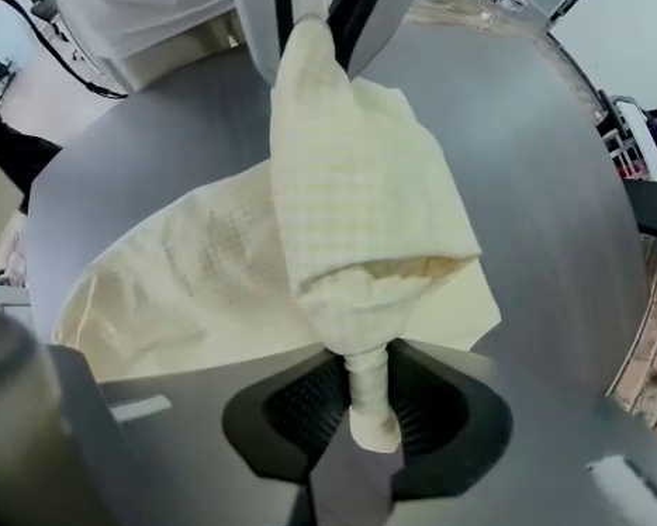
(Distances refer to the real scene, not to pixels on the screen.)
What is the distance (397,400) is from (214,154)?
24.3 cm

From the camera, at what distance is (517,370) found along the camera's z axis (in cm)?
17.5

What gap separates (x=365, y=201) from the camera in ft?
0.31

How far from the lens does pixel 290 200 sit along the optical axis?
97 millimetres

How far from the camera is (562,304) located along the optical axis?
177 mm

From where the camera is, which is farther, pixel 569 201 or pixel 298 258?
pixel 569 201

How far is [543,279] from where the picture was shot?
0.18 meters

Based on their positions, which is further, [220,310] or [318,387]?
[220,310]

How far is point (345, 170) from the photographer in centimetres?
9.3

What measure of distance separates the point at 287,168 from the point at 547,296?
312 millimetres

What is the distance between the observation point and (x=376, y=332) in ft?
0.32

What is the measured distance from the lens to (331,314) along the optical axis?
0.314 ft

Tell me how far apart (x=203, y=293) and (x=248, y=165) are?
11.9 centimetres

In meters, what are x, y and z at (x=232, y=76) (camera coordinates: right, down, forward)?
(-0.126, -0.212, 0.193)

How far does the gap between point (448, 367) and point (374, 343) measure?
35mm

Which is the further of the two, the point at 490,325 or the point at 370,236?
the point at 490,325

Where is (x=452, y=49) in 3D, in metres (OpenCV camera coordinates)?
(0.183, -0.343, 0.201)

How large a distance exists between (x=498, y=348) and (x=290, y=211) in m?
0.24

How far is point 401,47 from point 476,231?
287 millimetres

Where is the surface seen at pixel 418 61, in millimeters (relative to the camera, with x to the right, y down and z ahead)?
(112, -280, 198)

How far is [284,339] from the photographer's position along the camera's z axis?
17.4 cm
